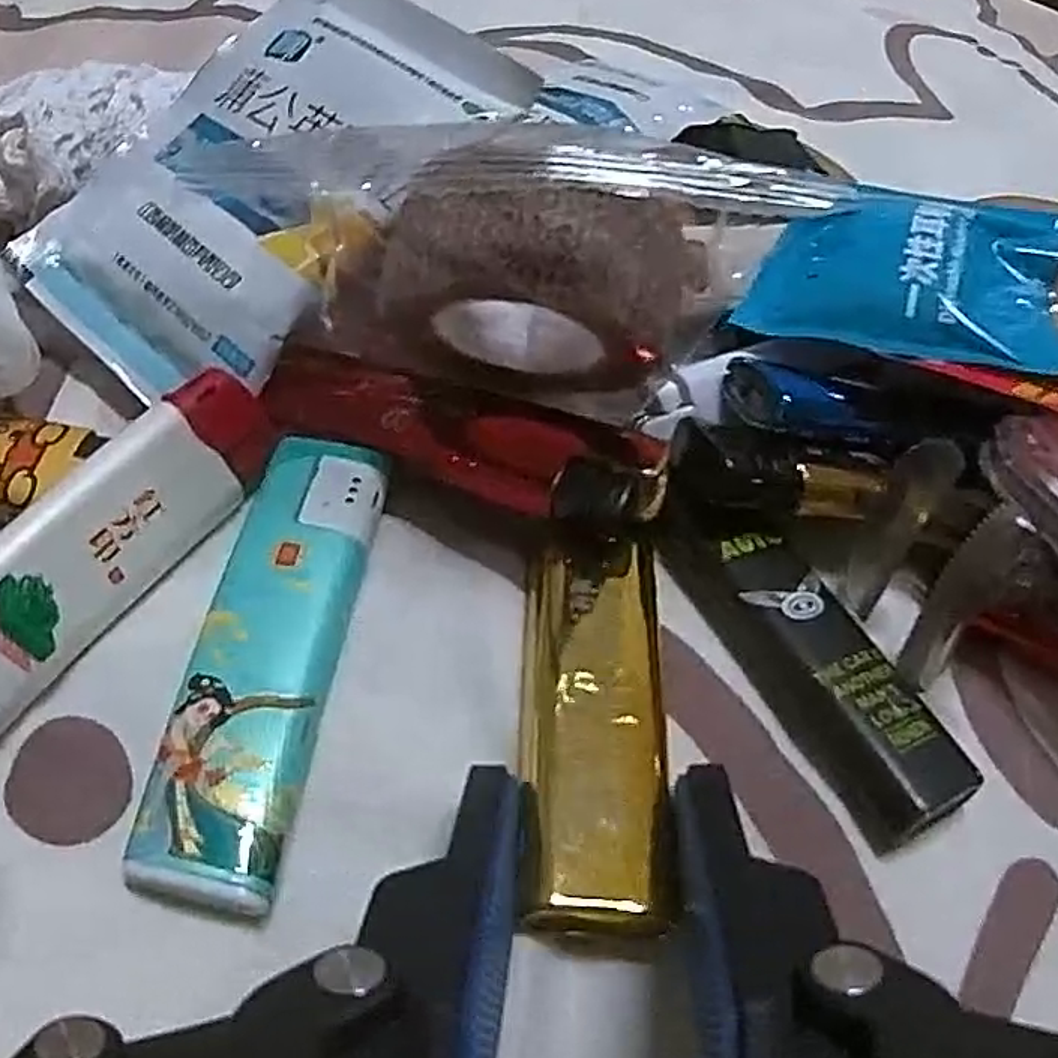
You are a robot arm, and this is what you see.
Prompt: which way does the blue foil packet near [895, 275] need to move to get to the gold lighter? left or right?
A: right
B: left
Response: B: left

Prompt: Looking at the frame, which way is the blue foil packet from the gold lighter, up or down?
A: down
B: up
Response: B: up

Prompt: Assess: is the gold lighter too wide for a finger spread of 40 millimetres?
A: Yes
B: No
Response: B: No

